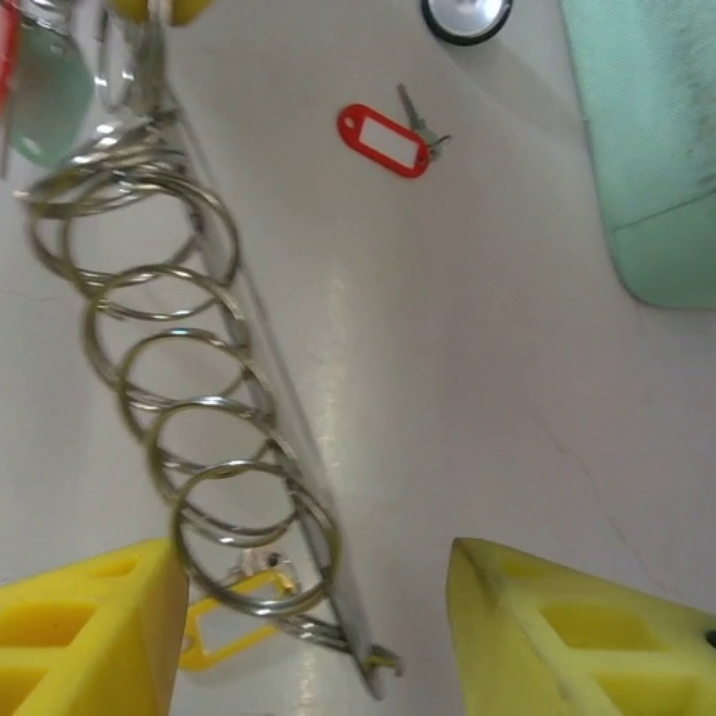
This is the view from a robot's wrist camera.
If I drew a straight line from the small round silver disc near (460, 30) to the red-tagged key near (367, 133), how long would it be?
A: 8.6 centimeters
B: 4.3 centimeters
Answer: A
Which one is less deep in the scene, the red tag near (3, 44) or the red-tagged key near (367, 133)?
A: the red-tagged key
B: the red tag
Answer: B
Figure out the length of the red-tagged key near (367, 133).
A: 9.3 centimeters
B: 5.0 centimeters
Answer: B
Camera distance of the small round silver disc?
A: 14.6 centimeters
B: 59.5 centimeters
C: 29.5 centimeters
Answer: C
